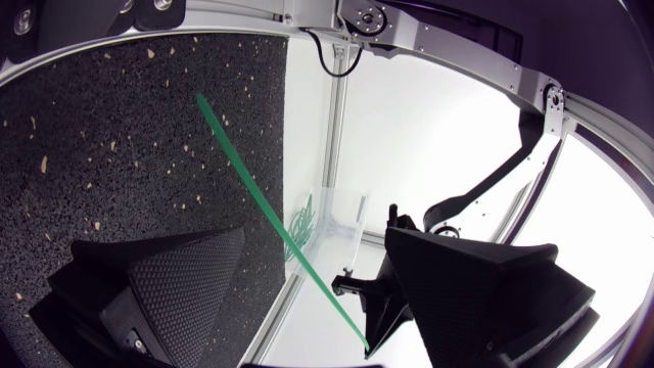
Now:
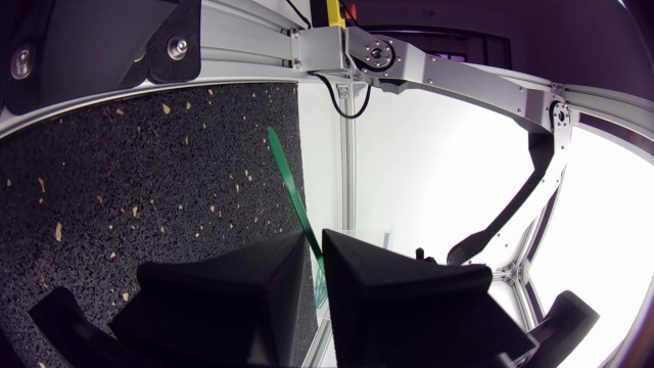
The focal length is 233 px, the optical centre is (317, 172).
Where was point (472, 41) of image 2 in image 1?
[485, 29]
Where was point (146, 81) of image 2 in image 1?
[132, 29]
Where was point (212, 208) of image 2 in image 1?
[185, 147]
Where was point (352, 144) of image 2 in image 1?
[341, 104]
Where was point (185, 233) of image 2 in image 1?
[157, 169]
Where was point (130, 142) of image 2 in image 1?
[114, 83]
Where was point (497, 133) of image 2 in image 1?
[489, 120]
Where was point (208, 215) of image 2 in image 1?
[181, 154]
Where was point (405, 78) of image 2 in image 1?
[395, 44]
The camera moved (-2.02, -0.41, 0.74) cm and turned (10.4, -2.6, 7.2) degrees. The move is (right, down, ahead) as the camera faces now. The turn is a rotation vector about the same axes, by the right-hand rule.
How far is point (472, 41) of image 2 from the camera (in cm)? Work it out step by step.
Same point in image 1: (485, 29)
Lens distortion: too large to triangulate
Estimated depth ~ 183.4 cm
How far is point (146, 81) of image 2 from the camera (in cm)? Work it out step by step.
Same point in image 1: (132, 29)
Lens distortion: too large to triangulate
Estimated depth ~ 8.9 cm
